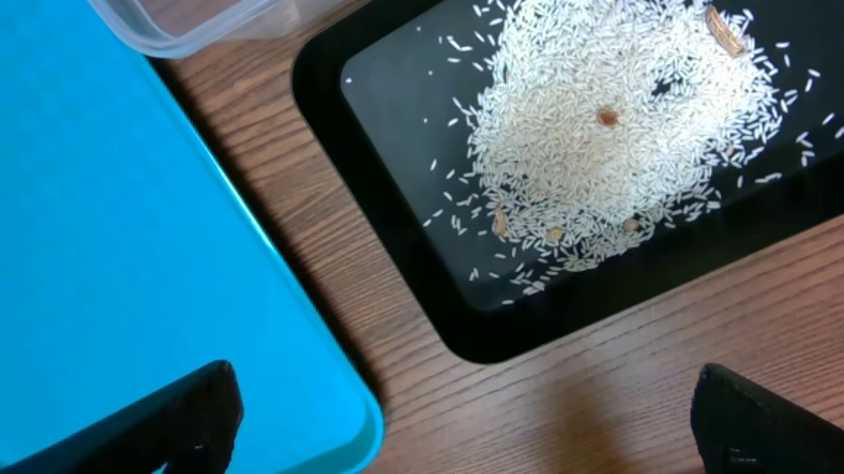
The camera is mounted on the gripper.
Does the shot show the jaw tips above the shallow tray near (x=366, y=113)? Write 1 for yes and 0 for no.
0
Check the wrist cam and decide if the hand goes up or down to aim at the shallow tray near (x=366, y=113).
Up
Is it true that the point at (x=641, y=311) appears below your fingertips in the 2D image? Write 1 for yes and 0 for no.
0
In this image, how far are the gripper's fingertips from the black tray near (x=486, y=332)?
19.5 cm
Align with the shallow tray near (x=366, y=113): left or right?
Left
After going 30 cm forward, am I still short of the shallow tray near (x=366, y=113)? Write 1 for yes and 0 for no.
0
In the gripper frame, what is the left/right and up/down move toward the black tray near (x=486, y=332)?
1.2 cm right, 11.2 cm down
